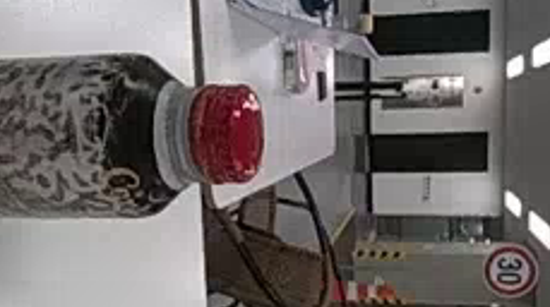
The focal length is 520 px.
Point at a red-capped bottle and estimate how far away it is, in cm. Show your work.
Location: (49, 137)
Endpoints: (80, 56), (80, 217)
Size in the image = 217 - 56 = 161 px
True size ≈ 6.1 cm
Distance from the camera = focal length × true size / size in the image = 520 × 6.1 / 161 = 19.7 cm
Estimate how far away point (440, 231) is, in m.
8.180
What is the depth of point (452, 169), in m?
8.047
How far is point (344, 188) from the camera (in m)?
7.095
